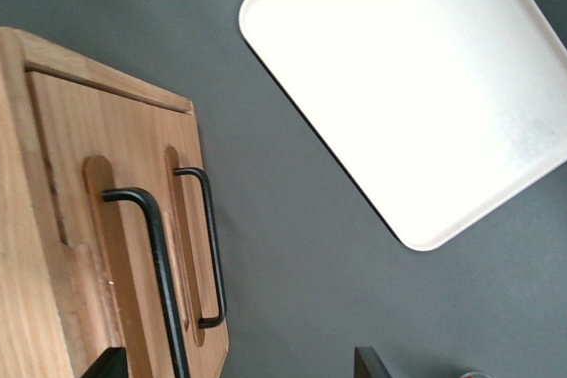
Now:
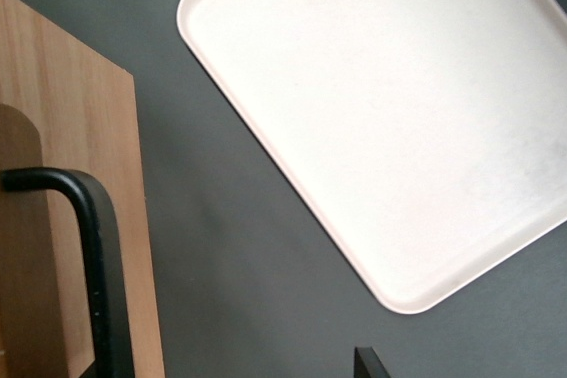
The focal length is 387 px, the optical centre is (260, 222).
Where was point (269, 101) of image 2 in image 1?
[315, 88]
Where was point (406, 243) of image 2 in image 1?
[421, 198]
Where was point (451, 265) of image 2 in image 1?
[455, 213]
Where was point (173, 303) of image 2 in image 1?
[238, 252]
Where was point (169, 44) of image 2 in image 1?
[230, 41]
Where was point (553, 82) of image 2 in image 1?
[535, 71]
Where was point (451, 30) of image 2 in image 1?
[460, 30]
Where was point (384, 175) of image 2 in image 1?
[405, 146]
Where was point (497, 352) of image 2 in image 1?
[486, 276]
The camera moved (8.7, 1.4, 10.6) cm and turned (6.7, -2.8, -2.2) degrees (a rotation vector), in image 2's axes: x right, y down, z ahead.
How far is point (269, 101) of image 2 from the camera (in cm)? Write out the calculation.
Match in image 1: (315, 88)
Lens distortion: small
Corrected for the turn = (315, 88) rotated by (-6.7, 2.8, 2.2) degrees = (337, 139)
Parallax in x = 337 − 269 = 68 px
Pixels from centre = 337 − 260 = 77 px
Depth = (focal length × move right − pixels from centre × move ahead) ÷ parallax = (387 × 8.7 − 77 × 10.6) ÷ 68 = (3366.9 − 816.2) ÷ 68 = 2550.7 ÷ 68 = 37.5 cm
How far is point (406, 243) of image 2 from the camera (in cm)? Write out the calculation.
Match in image 1: (421, 198)
Lens distortion: small
Corrected for the turn = (421, 198) rotated by (-6.7, 2.8, 2.2) degrees = (444, 250)
Parallax in x = 444 − 406 = 38 px
Pixels from centre = 444 − 260 = 184 px
Depth = (focal length × move right − pixels from centre × move ahead) ÷ parallax = (387 × 8.7 − 184 × 10.6) ÷ 38 = (3366.9 − 1950.4) ÷ 38 = 1416.5 ÷ 38 = 37.3 cm
